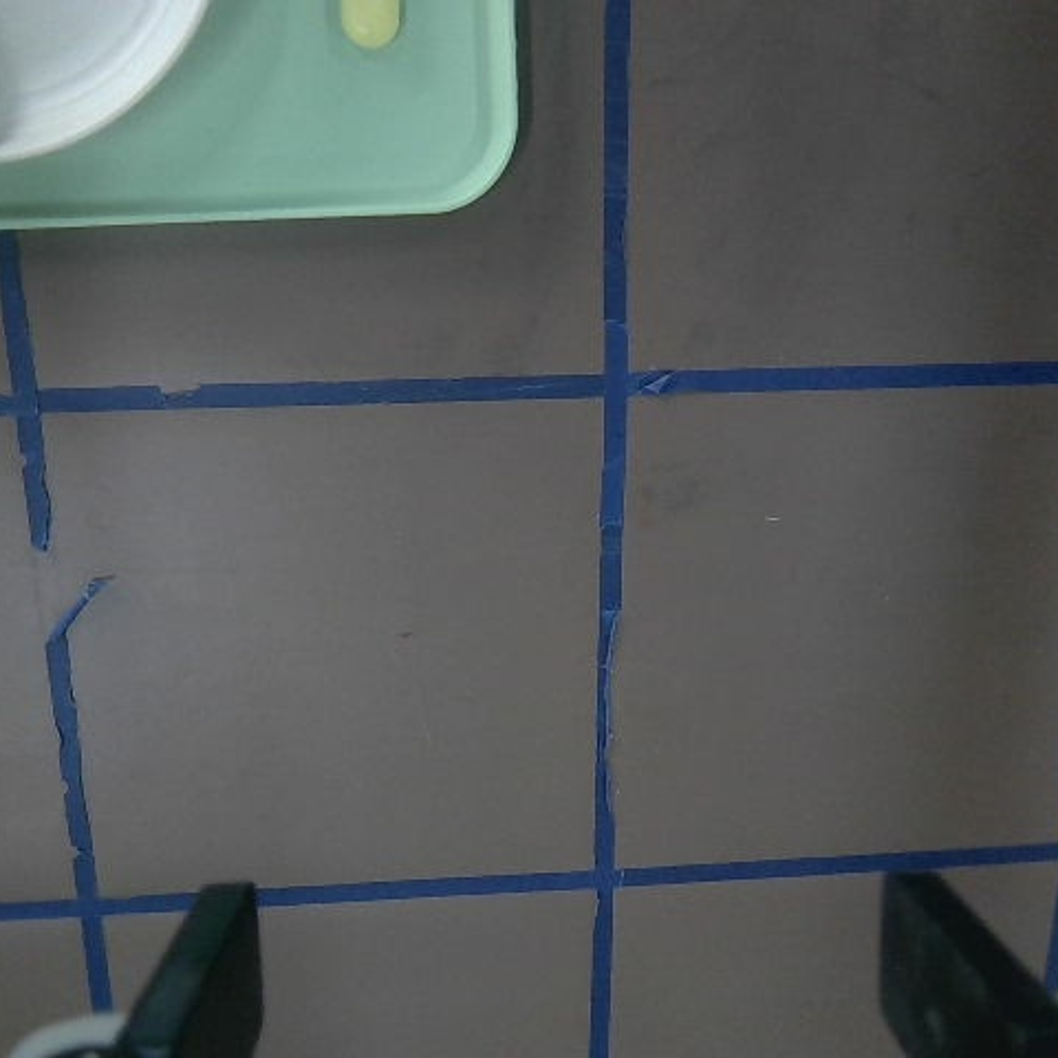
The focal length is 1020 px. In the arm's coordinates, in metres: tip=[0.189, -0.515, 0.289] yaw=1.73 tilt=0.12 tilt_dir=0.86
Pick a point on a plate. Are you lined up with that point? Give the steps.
Plate: pixel (65, 67)
Where the gripper would land: (470, 539)
Error right in the image ≈ -0.148 m
Error up in the image ≈ 0.189 m
Image right, in the arm's axes = (cos(yaw), sin(yaw)) = (cos(1.73), sin(1.73)) = (-0.159, 0.987)
Image up, in the arm's axes = (-sin(yaw), cos(yaw)) = (-0.987, -0.159)
Move = error right × image right + error up × image up = -0.148 × (-0.159, 0.987) + 0.189 × (-0.987, -0.159) = (-0.163, -0.176) m
Target = tip + move = (0.189, -0.515) + (-0.163, -0.176) = (0.026, -0.691) m
Distance to move = √((-0.163)² + (-0.176)²) = 0.240 m
Lined up (within 0.02 m)? 0.240 ≥ 0.02, so no
